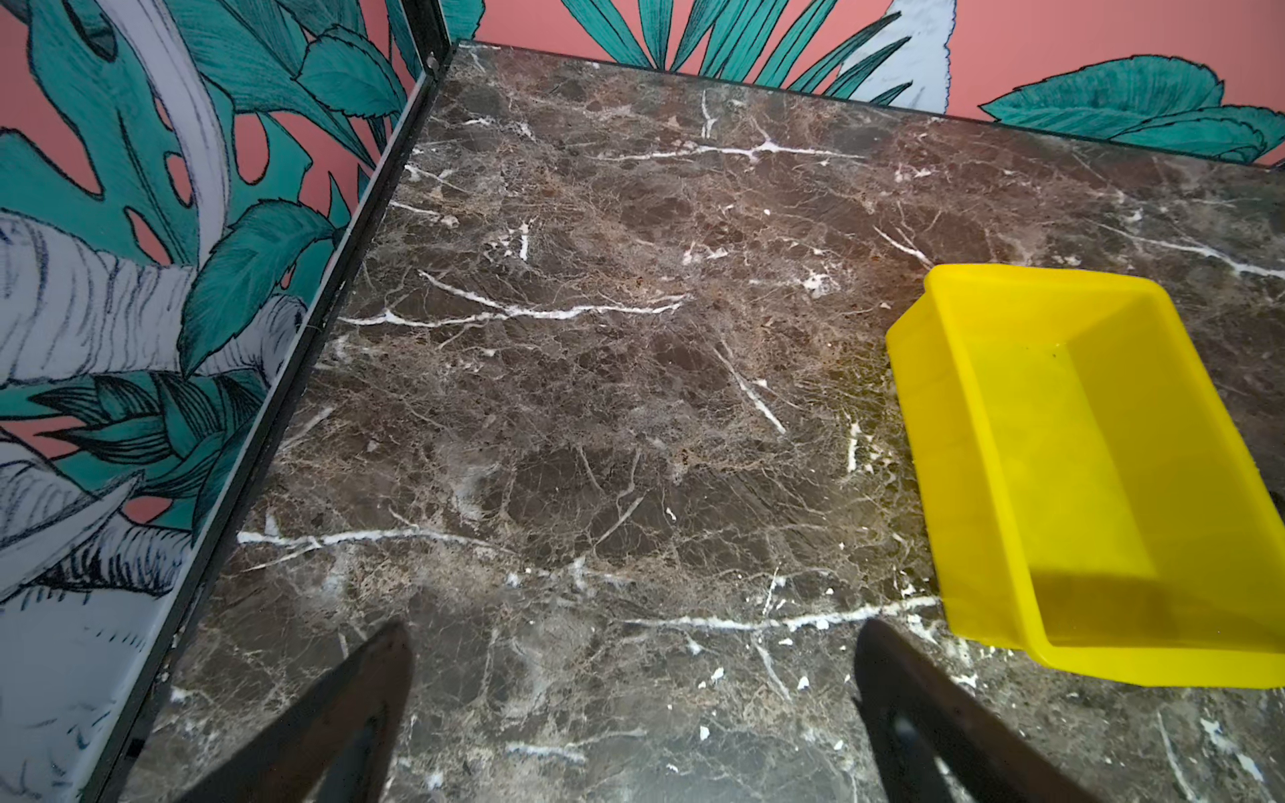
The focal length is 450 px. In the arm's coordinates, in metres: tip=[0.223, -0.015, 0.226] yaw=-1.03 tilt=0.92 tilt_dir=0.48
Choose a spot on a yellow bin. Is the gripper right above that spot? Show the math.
Yellow bin: pixel (1108, 533)
Spot straight below the gripper: (608, 630)
Offset right in the picture ≈ 0.365 m
Offset up in the picture ≈ 0.056 m
Picture right, in the arm's axes = (cos(yaw), sin(yaw)) = (cos(-1.03), sin(-1.03)) = (0.515, -0.857)
Picture up, in the arm's axes = (-sin(yaw), cos(yaw)) = (0.857, 0.515)
Move = offset right * picture right + offset up * picture up = 0.365 * (0.515, -0.857) + 0.056 * (0.857, 0.515) = (0.236, -0.284) m
Target = tip + move = (0.223, -0.015) + (0.236, -0.284) = (0.459, -0.299) m
Length of the move = sqrt(0.236^2 + (-0.284)^2) = 0.369 m
Lined up (within 0.02 m)? 0.369 >= 0.02, so no
